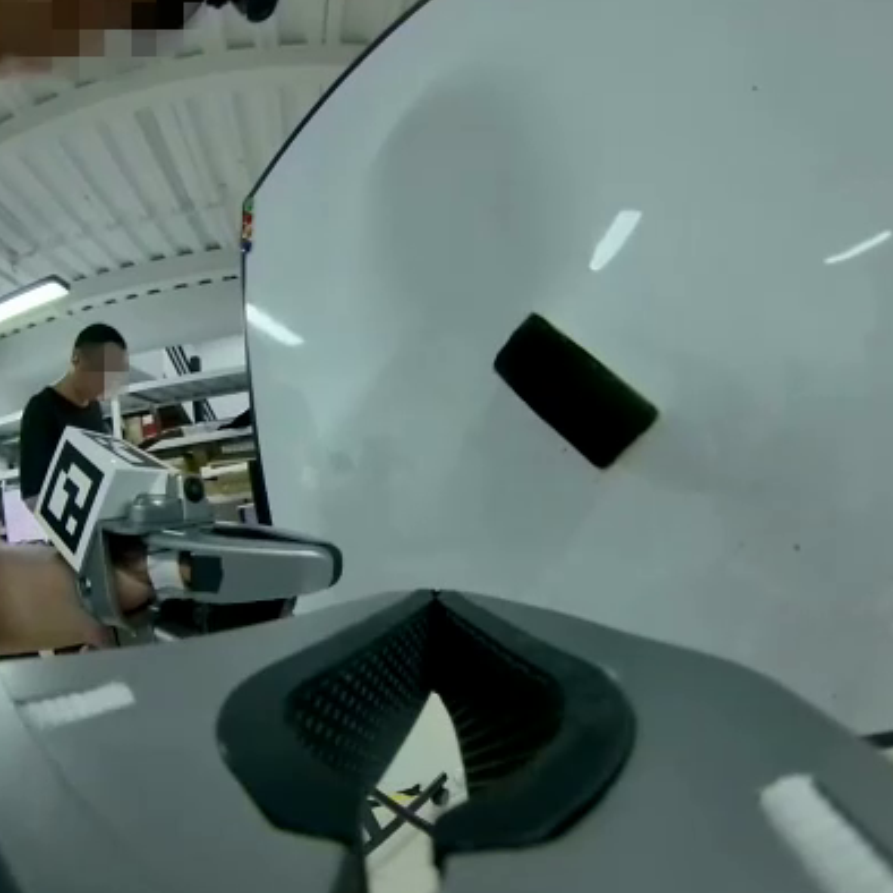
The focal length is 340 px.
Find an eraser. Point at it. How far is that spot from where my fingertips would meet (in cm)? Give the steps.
Where the fingertips would meet: at (420, 578), depth ≈ 10.7 cm
Eraser: at (576, 388), depth ≈ 24.4 cm
Forward = object depth − fingertip depth = 24.4 − 10.7 = 13.7 cm
Right of the fingertips ≈ 10.7 cm
Down from the fingertips ≈ -7.4 cm
Distance = √(forward² + right² + down²) = √(13.7² + 10.7² + (-7.4)²) = 18.9 cm
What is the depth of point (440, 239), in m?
0.319
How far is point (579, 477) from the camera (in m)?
0.248
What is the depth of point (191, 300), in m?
2.418
